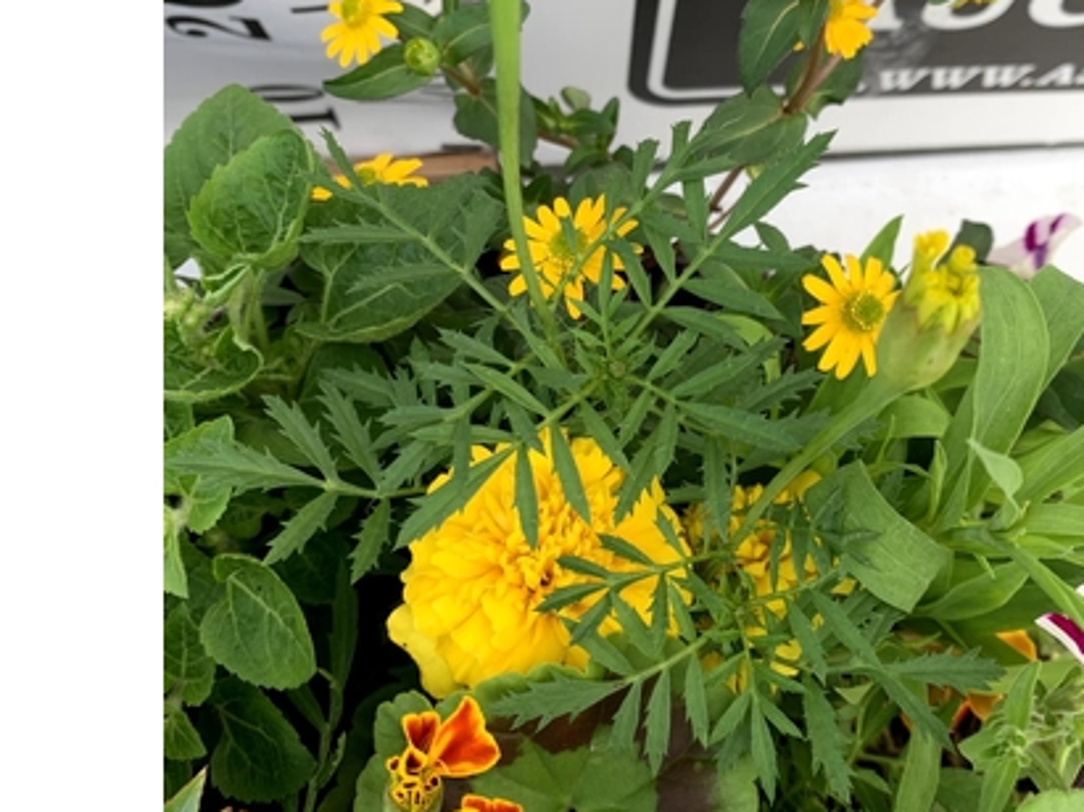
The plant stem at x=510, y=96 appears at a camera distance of 31.6 centimeters.
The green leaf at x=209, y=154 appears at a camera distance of 45.9 centimeters.
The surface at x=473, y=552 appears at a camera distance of 40.2 centimeters.
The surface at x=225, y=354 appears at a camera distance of 42.2 centimeters.
